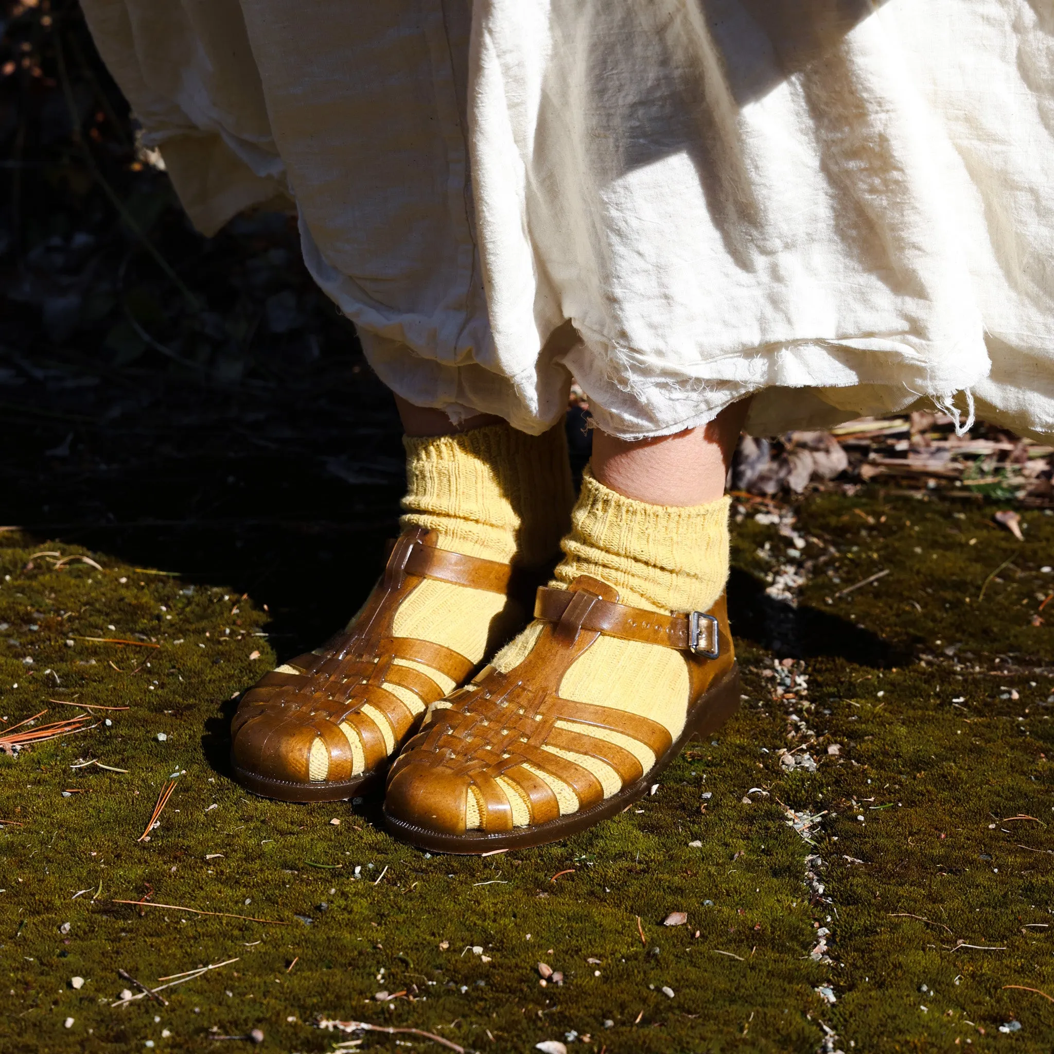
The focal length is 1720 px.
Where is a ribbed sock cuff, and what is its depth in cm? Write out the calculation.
Pixel: (648, 549)
Edges: (573, 530), (726, 568)
Span in the image = sqrt((726 - 573)^2 + (568 - 530)^2) = 158 px
True span ≈ 9.9 cm
Depth = focal length * true span / span in the image = 1720 * 9.9 / 158 = 107.8 cm
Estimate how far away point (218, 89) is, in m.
1.196
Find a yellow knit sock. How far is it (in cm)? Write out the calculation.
Pixel: (472, 522)
Edges: (355, 772), (523, 433)
Span in the image = sqrt((523 - 355)^2 + (772 - 433)^2) = 378 px
True span ≈ 25.3 cm
Depth = focal length * true span / span in the image = 1720 * 25.3 / 378 = 115.1 cm
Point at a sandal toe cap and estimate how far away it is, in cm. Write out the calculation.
Pixel: (428, 798)
Edges: (388, 783), (465, 811)
Span in the image = sqrt((465 - 388)^2 + (811 - 783)^2) = 82 px
True span ≈ 4.7 cm
Depth = focal length * true span / span in the image = 1720 * 4.7 / 82 = 98.6 cm
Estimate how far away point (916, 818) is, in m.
1.045
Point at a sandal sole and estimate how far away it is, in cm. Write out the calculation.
Pixel: (588, 818)
Edges: (421, 846), (737, 707)
Span in the image = sqrt((737 - 421)^2 + (846 - 707)^2) = 345 px
True span ≈ 20.4 cm
Depth = focal length * true span / span in the image = 1720 * 20.4 / 345 = 101.7 cm
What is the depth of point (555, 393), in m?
1.059
